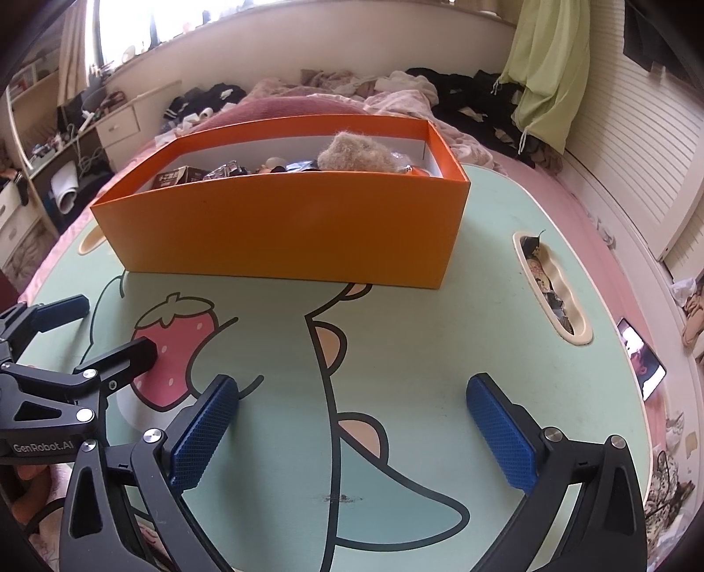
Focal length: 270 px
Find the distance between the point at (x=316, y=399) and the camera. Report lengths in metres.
0.112 metres
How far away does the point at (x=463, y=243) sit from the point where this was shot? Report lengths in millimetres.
179 millimetres
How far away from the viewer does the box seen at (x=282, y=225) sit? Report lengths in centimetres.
12.6 centimetres
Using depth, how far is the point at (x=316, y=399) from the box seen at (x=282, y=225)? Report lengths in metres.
0.083 metres
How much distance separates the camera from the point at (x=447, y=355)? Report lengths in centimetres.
12.4 centimetres
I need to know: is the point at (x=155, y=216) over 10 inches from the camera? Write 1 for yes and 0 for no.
0
